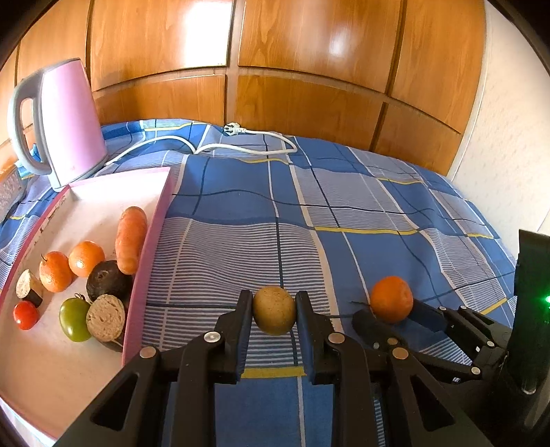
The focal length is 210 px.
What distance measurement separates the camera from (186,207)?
238 mm

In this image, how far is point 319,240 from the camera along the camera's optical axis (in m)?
0.224

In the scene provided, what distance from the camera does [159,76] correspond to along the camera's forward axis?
0.349 metres

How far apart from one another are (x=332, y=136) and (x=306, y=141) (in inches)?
3.78

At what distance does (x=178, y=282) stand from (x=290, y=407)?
0.128 meters

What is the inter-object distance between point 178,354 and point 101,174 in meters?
0.356

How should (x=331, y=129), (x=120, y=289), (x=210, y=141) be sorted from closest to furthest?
(x=120, y=289) < (x=210, y=141) < (x=331, y=129)

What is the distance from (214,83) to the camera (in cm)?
38.8

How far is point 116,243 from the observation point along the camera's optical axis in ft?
0.451

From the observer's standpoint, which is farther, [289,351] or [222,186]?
[222,186]

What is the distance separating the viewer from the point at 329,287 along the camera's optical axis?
0.178 meters

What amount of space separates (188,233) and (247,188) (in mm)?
107

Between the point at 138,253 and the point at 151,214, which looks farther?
the point at 151,214

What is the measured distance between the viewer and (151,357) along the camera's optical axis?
58 millimetres

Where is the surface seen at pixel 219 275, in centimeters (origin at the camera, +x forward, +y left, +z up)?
(17.3, 4.7, -4.4)

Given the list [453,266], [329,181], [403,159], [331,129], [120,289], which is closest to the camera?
[120,289]

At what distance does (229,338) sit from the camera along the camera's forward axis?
2.95 inches

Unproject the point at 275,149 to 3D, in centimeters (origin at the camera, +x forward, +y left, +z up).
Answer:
(38.0, 0.0, 13.9)

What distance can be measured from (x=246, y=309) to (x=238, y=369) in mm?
36

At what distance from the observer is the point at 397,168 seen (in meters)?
0.453

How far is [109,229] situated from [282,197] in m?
0.221

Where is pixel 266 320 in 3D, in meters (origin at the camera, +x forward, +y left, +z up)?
(0.104, 0.004, -0.051)

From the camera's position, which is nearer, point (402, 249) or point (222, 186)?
point (402, 249)
